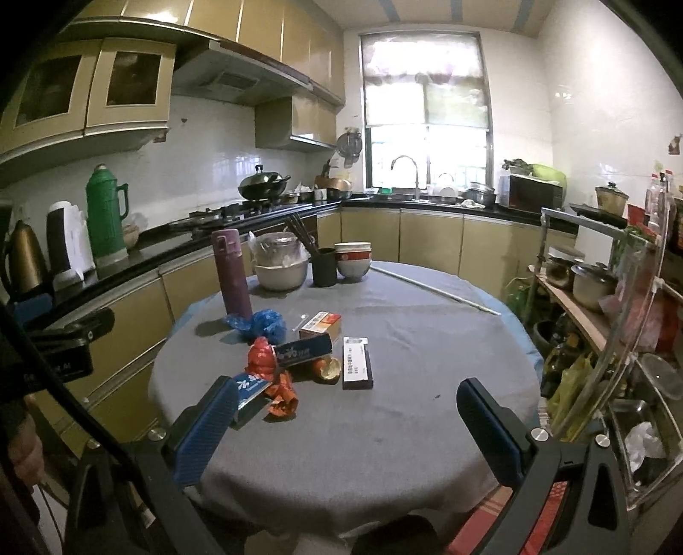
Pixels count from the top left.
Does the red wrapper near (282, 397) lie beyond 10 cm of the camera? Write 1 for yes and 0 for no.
1
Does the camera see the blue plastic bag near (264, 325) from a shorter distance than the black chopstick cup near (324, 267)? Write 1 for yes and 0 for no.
1
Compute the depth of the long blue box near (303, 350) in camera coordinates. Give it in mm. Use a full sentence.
Seen from the camera, the long blue box near (303, 350) lies at a depth of 404 mm.
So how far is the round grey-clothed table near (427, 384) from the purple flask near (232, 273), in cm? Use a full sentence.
The purple flask near (232, 273) lies at a distance from the round grey-clothed table near (427, 384) of about 44.2 cm.
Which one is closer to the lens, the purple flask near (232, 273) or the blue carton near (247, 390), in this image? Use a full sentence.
Measured from the camera, the closer of the purple flask near (232, 273) and the blue carton near (247, 390) is the blue carton.
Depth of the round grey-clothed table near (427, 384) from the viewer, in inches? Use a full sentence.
Looking through the camera, the round grey-clothed table near (427, 384) is about 15.6 in away.
